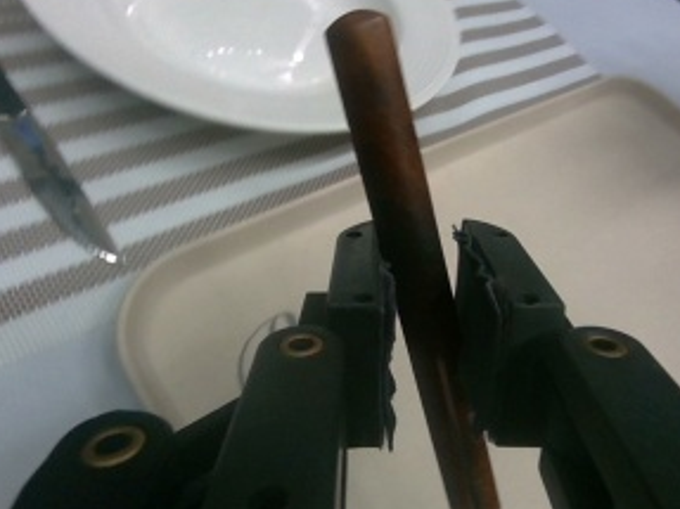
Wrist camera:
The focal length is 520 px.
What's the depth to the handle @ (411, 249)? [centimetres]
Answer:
8.9
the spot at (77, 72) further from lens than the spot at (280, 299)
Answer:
Yes
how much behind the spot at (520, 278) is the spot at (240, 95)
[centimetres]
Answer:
13.6
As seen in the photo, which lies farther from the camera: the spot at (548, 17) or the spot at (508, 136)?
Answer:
spot at (548, 17)
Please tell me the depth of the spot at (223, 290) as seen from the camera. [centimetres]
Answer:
19.5
